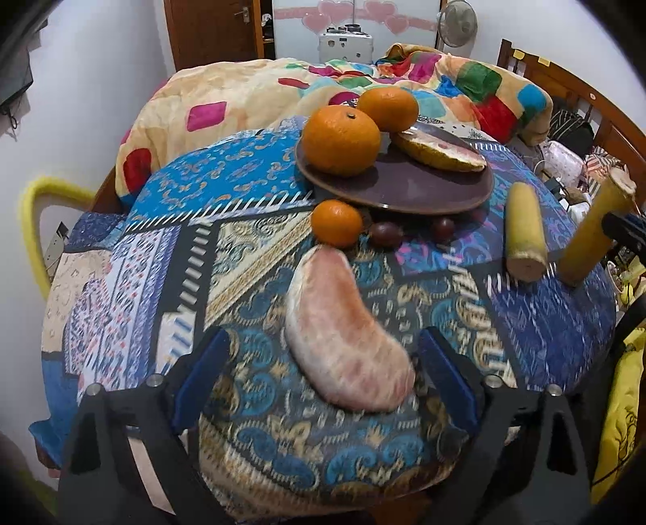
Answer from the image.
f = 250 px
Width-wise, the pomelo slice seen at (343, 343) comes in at 4 cm.
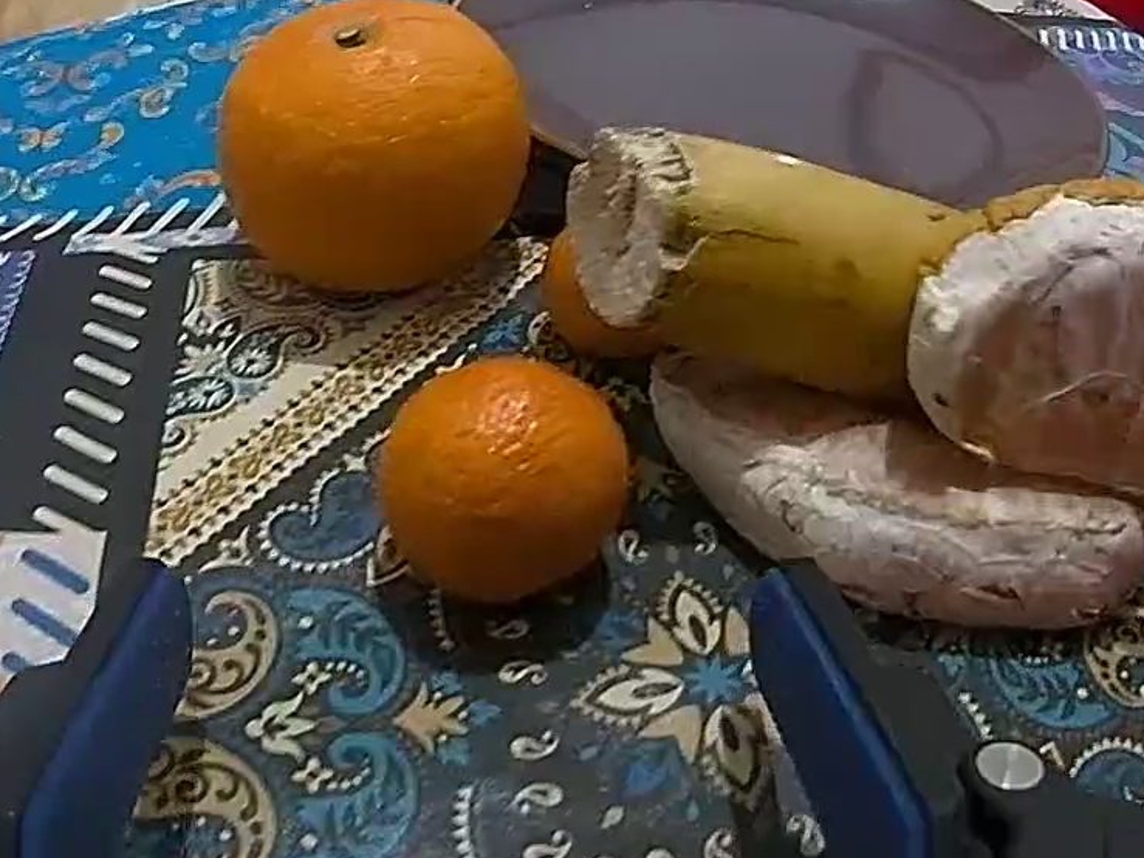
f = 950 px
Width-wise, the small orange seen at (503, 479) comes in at 4 cm.
